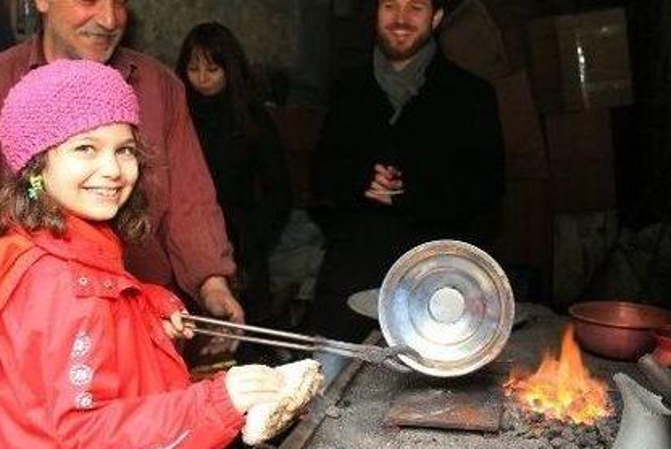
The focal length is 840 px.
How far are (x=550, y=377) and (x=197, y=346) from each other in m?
1.75

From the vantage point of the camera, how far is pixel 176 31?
6855 mm

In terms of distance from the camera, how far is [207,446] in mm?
1861

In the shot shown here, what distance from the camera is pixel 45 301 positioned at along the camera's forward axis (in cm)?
192

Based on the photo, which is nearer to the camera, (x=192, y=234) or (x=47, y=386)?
(x=47, y=386)

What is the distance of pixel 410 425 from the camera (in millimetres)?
2593

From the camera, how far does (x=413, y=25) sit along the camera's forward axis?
3.98 m

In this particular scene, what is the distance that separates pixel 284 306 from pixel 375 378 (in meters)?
3.80

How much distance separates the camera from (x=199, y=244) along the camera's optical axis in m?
3.24

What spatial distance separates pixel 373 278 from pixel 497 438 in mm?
1666

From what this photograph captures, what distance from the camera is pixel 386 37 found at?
403cm

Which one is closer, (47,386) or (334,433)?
(47,386)

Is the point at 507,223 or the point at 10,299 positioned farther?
the point at 507,223

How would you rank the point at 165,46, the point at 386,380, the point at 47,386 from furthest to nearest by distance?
the point at 165,46, the point at 386,380, the point at 47,386

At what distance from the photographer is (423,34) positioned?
4.00 m

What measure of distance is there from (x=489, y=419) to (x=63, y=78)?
1583 millimetres

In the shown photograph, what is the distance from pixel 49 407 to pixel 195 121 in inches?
142

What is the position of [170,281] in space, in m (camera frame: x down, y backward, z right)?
(0.22, -3.25, -0.63)

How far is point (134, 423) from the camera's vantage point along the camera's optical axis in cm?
185

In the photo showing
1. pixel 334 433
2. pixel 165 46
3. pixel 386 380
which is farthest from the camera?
pixel 165 46

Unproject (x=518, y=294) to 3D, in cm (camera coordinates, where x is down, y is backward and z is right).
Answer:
(53, -634, 138)

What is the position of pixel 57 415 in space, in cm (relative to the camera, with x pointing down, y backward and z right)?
(42, -184, -61)

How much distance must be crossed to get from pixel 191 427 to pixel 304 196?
5.82 metres
